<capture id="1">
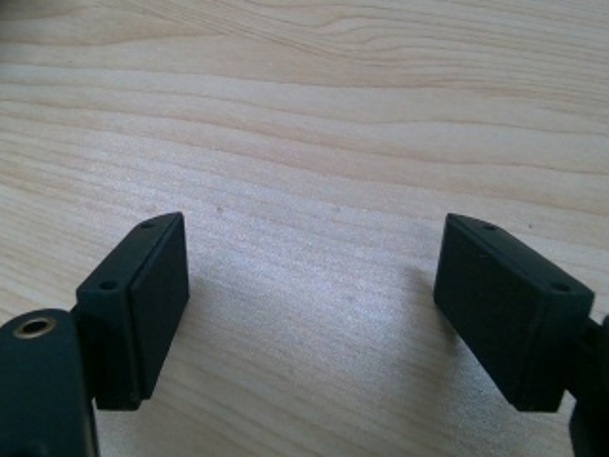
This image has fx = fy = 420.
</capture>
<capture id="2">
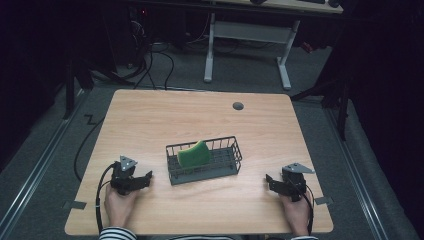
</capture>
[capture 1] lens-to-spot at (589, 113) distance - 151 mm
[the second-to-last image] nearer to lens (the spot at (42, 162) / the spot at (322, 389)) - The spot at (322, 389)
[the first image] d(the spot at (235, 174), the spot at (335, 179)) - 32 mm
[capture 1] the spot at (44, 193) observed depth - 122 mm
